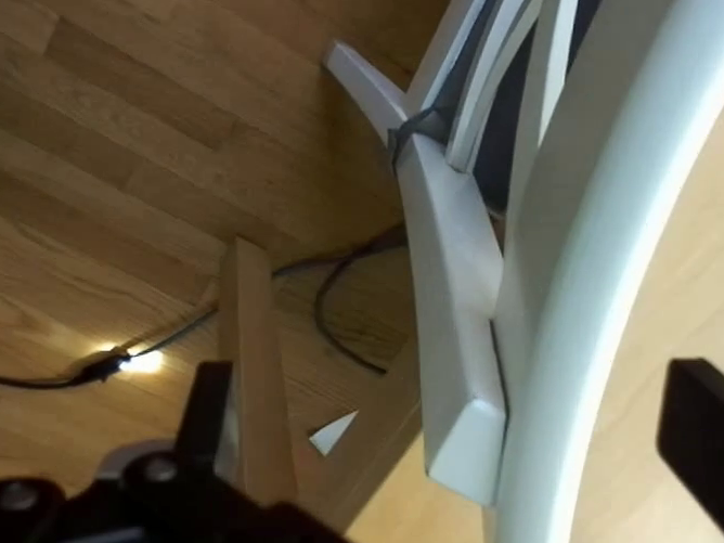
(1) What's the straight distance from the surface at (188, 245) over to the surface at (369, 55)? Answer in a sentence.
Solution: From the surface at (188, 245) to the surface at (369, 55) it is 15.0 inches.
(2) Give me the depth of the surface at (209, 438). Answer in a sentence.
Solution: The surface at (209, 438) is at a depth of 4.9 inches.
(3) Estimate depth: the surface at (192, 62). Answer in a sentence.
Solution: The distance from the camera to the surface at (192, 62) comes out to 42.0 inches.
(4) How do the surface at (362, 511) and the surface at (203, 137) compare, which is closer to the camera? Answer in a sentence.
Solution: When the surface at (362, 511) and the surface at (203, 137) are compared by distance to the camera, the closer is the surface at (362, 511).
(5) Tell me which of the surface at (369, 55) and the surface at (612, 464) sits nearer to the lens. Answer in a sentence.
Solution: From the camera's viewpoint, the closer of the surface at (369, 55) and the surface at (612, 464) is the surface at (612, 464).
